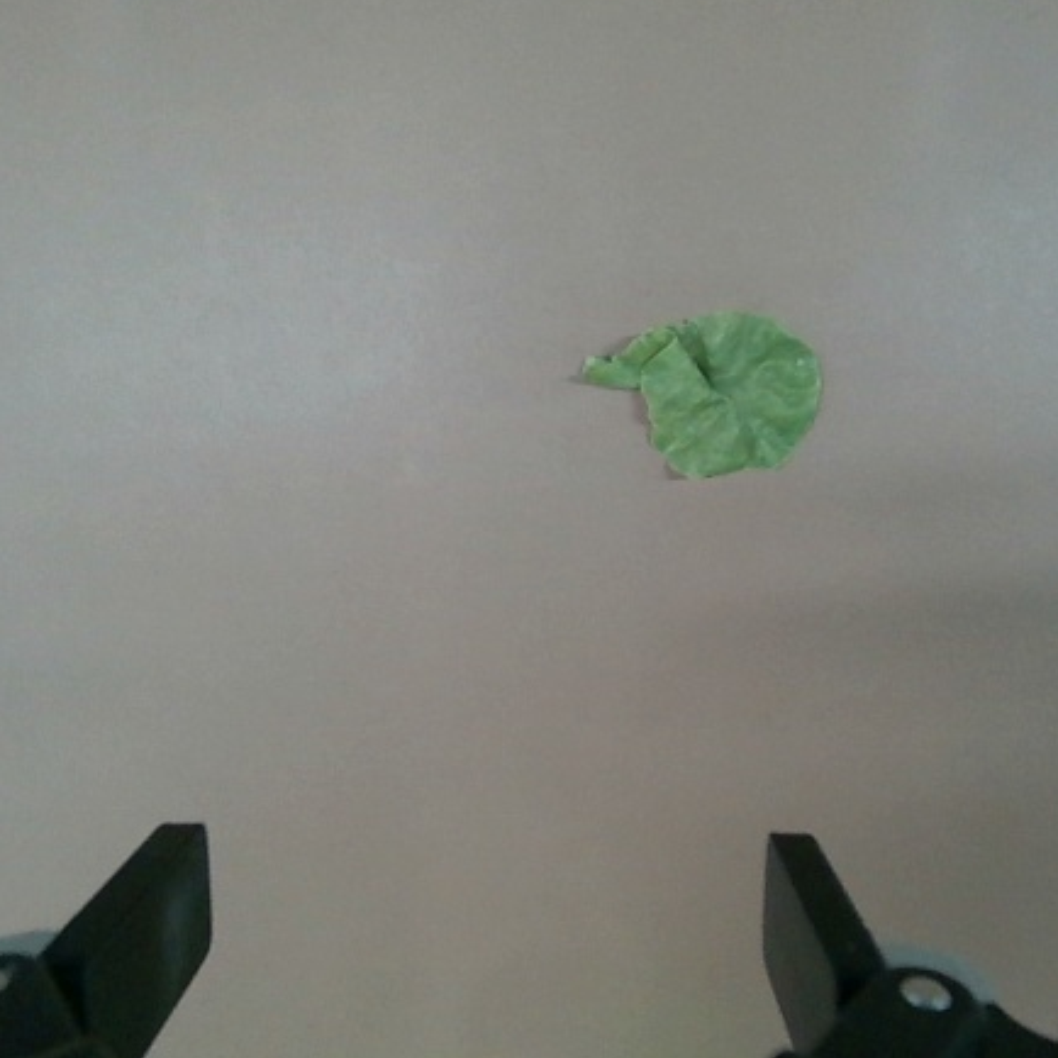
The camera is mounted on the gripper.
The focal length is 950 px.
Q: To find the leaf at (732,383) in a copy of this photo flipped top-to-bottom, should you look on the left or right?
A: Right
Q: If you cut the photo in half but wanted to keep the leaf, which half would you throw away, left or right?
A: Left
